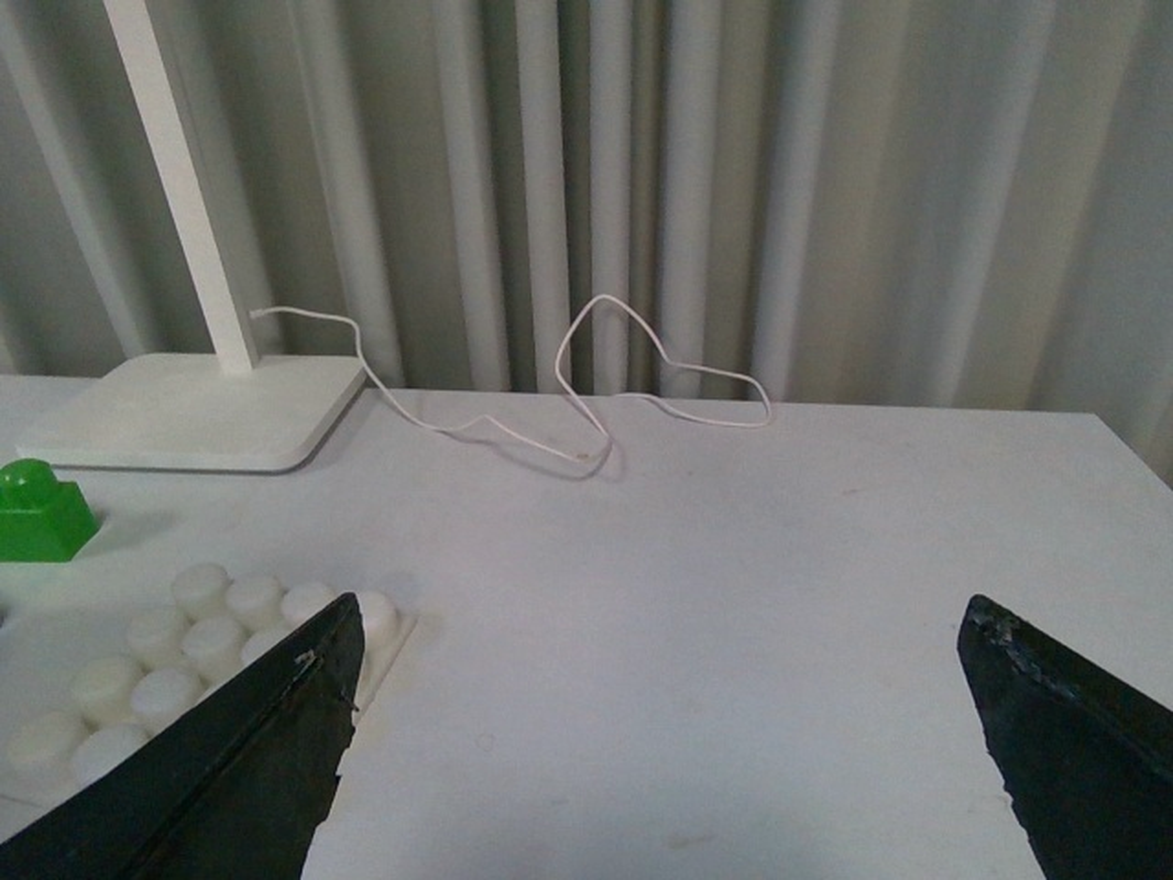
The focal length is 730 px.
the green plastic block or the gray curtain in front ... The green plastic block.
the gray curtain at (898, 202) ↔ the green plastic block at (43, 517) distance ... 23.5 inches.
